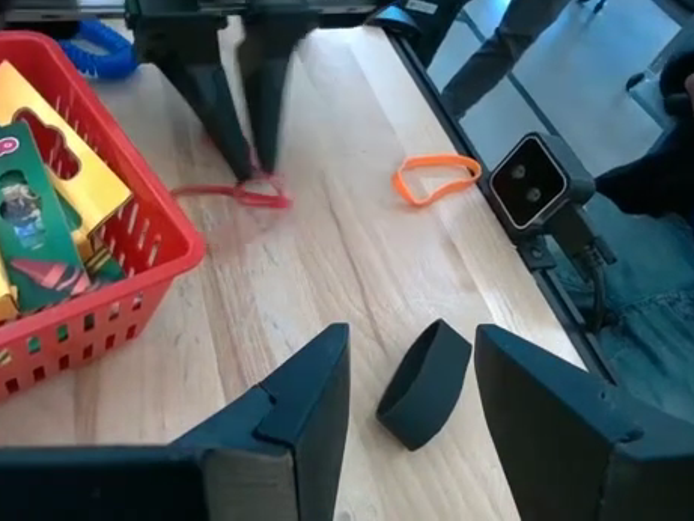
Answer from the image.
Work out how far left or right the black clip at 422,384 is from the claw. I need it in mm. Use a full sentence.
Measured sideways from the fingers, the position of the black clip at 422,384 is 10 millimetres right.
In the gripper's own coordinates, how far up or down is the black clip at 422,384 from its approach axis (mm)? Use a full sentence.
In the eye-in-hand camera, the up/down gap between the gripper's aim and the black clip at 422,384 is 55 millimetres down.
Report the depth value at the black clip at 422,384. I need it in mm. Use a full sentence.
The picture puts the black clip at 422,384 at a depth of 186 millimetres.
